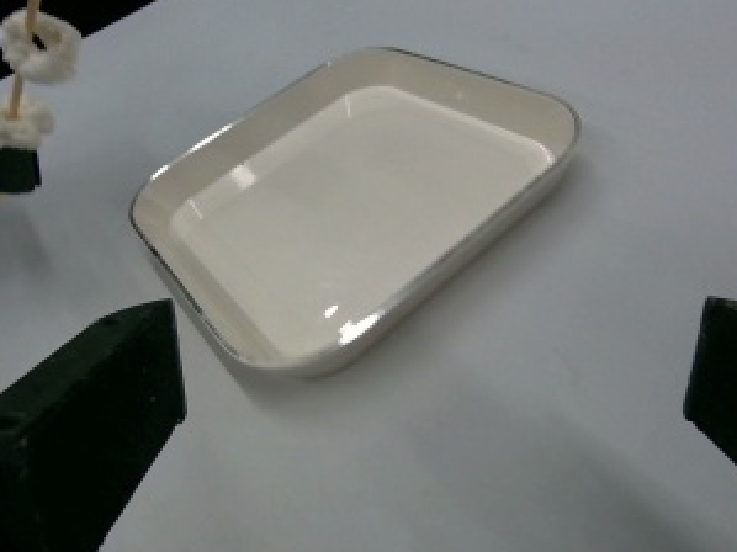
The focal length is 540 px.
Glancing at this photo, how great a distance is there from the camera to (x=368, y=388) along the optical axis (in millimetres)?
163

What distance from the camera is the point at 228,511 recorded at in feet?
0.49

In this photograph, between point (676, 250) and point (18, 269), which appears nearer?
point (676, 250)

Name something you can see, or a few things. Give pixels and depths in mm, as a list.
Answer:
- tray (356, 208): 219 mm

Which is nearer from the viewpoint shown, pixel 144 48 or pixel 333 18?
pixel 333 18

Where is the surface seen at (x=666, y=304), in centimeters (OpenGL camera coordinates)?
(8.6, -0.8, -15.2)

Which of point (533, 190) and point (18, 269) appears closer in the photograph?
point (533, 190)

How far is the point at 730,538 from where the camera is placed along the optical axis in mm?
111

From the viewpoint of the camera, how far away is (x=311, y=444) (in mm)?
155

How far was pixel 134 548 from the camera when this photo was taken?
149 mm

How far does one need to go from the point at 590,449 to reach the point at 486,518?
31 mm

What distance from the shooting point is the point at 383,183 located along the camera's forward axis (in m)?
0.23

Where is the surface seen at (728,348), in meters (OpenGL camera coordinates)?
(0.056, -0.011, -0.081)

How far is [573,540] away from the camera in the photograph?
0.12m

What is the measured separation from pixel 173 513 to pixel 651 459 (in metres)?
0.13

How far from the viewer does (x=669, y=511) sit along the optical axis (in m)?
0.12

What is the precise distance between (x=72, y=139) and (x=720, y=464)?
0.38 metres

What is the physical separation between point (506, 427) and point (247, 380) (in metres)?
0.09
